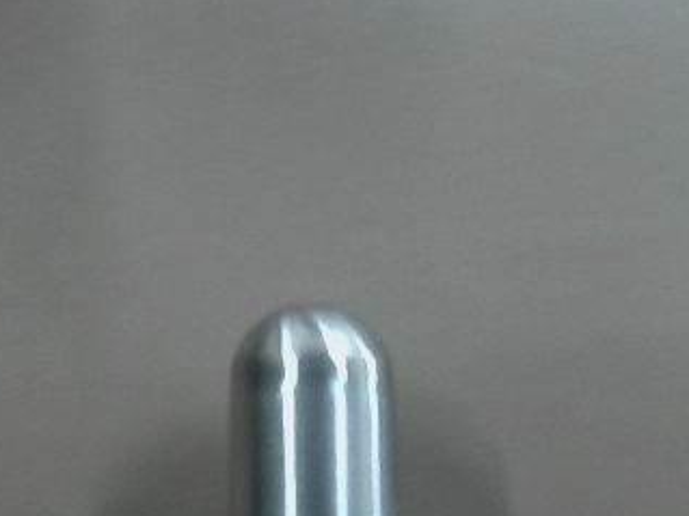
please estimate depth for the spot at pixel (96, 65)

Approximately 179 mm.

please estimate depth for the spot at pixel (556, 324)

Approximately 186 mm.

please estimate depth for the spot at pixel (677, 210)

Approximately 192 mm.

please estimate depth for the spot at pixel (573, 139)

Approximately 191 mm.

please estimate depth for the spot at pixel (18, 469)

Approximately 168 mm.

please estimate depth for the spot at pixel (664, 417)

Approximately 187 mm.

